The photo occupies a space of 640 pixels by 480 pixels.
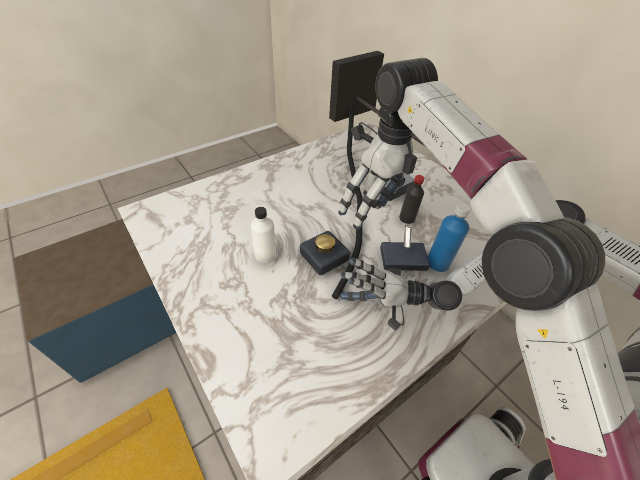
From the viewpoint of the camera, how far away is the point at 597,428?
338 mm

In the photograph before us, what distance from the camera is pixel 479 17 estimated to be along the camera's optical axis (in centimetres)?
141.9

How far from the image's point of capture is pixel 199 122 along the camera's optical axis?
2885mm

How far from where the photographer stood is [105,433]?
57.01 inches

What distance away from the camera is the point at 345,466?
1.414m

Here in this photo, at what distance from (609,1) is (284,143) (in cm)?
236.9

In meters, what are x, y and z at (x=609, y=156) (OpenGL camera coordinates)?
(1.065, 0.307, -1.251)

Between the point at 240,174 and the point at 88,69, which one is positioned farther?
the point at 88,69

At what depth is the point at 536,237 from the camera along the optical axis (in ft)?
1.160

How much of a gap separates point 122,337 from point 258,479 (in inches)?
48.48

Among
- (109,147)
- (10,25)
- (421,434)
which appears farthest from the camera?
(109,147)

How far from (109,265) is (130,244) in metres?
0.138

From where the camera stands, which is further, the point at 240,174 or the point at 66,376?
the point at 66,376

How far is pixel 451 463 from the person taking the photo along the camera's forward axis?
956mm

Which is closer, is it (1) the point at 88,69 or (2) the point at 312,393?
(2) the point at 312,393

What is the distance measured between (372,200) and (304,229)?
0.494 m

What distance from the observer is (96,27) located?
6.944 ft

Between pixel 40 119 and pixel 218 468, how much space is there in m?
2.388

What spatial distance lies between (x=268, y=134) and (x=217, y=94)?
563mm

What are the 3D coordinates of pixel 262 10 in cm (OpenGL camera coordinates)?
(-44.5, 177.6, -263.3)

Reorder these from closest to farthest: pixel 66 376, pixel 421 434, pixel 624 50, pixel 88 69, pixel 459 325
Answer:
1. pixel 459 325
2. pixel 624 50
3. pixel 421 434
4. pixel 66 376
5. pixel 88 69

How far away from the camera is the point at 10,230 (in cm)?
223.8

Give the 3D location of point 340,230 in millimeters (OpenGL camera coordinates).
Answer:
(66, 30, -1088)
